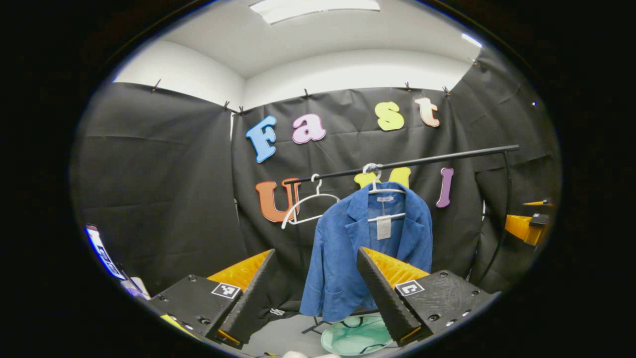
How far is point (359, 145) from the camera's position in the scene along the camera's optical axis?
0.897m

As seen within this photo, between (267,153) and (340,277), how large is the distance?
0.887m

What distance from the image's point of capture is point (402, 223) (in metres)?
0.455

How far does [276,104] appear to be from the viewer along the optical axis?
3.284 ft

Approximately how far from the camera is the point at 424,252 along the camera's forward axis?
37.6cm

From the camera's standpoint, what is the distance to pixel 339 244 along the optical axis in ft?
1.448

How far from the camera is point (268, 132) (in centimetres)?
98.3

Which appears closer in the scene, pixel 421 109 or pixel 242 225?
pixel 421 109

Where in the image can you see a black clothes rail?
[443,157]

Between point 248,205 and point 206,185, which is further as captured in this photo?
point 248,205

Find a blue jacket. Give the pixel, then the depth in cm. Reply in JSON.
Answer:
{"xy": [348, 248], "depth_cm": 44.2}

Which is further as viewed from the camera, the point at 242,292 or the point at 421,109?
the point at 421,109

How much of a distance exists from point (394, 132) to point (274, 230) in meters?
1.033

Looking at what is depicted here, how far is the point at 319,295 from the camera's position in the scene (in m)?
0.439

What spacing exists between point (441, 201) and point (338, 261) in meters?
0.767

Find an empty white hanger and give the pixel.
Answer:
(308, 204)

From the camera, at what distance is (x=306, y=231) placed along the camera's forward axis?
2.948ft

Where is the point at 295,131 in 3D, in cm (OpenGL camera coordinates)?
(-14.1, 37.3, -96.5)

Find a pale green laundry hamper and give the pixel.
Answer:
[353, 338]

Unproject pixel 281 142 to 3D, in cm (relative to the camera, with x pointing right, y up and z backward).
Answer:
(-23.5, 28.7, -97.7)

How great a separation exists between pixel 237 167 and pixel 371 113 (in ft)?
3.194
